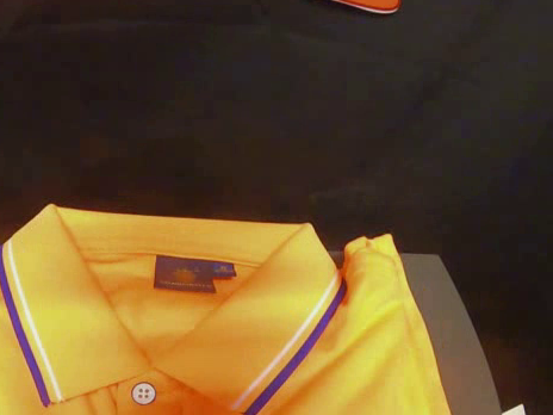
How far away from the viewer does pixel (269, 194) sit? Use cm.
68.7 cm
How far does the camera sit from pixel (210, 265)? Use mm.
229 mm
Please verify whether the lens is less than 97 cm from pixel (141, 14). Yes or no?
Yes
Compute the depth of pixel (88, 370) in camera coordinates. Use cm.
14.6 cm
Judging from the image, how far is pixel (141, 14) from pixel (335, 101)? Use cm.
30.8 cm
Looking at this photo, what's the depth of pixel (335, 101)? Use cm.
58.4 cm
